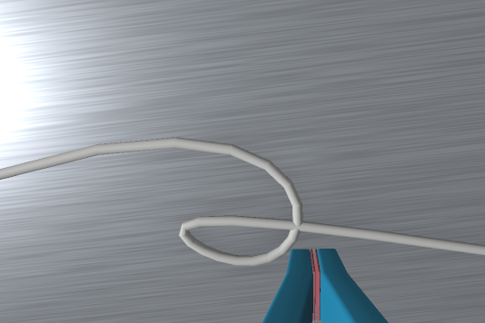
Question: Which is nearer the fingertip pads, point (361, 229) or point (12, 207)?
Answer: Point (361, 229).

